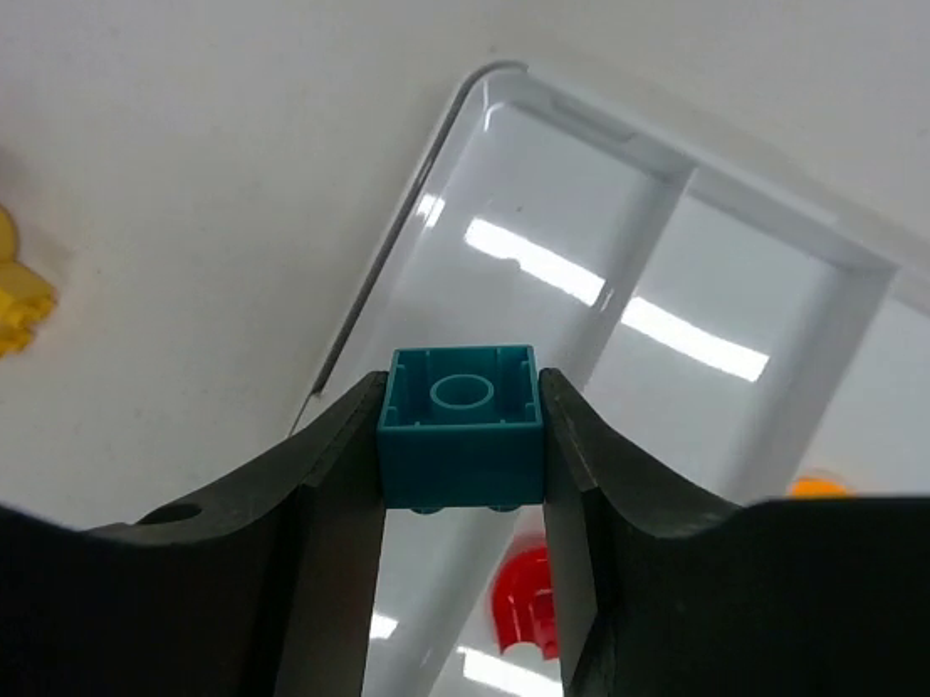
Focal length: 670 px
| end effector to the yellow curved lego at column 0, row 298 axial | 0.072 metres |
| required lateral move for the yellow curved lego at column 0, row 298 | left |
